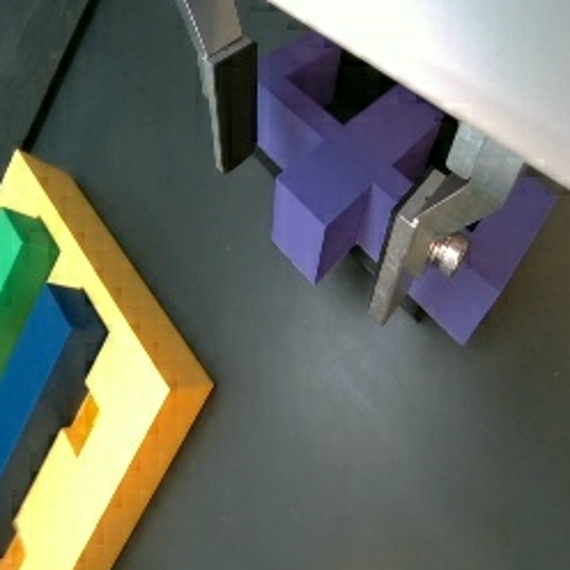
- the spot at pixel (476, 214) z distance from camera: 10 cm
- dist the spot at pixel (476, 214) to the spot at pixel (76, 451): 27 cm
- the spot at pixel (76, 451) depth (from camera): 25 cm
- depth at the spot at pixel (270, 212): 27 cm
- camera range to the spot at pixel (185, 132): 31 cm
